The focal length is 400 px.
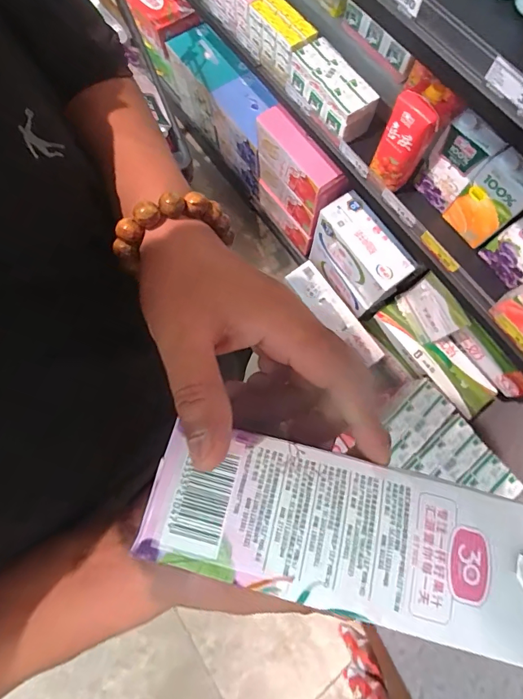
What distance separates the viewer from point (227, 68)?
3.567ft

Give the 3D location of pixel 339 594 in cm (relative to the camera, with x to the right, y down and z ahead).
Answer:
(3.4, 9.5, 19.3)

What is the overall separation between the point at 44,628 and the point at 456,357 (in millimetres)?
1012

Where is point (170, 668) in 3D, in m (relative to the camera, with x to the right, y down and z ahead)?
(-0.229, 0.790, 1.300)

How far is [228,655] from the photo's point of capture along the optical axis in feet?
4.241

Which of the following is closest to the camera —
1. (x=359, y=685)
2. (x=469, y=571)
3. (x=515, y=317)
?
(x=469, y=571)

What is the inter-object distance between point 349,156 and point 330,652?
4.184 feet

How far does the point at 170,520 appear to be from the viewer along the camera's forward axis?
19.7 centimetres

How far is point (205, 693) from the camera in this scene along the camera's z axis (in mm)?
1271

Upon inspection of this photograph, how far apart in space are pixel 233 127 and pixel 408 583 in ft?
4.043

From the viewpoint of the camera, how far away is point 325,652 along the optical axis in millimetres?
1253

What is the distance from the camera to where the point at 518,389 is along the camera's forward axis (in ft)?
3.142

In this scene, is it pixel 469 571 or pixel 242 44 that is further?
pixel 242 44

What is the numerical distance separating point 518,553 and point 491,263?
26.19 inches

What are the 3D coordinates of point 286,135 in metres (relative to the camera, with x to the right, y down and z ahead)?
(0.065, -0.553, 0.906)

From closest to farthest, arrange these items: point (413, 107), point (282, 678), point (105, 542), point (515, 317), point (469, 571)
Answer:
point (469, 571) < point (105, 542) < point (413, 107) < point (515, 317) < point (282, 678)

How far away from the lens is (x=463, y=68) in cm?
41.2

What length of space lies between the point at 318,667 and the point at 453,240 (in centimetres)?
114.1

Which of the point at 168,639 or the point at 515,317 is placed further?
the point at 168,639

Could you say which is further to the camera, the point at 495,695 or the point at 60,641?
the point at 495,695

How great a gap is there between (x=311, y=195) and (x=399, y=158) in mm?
320

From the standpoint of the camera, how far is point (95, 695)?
4.182ft

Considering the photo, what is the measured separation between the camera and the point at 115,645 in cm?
134.9
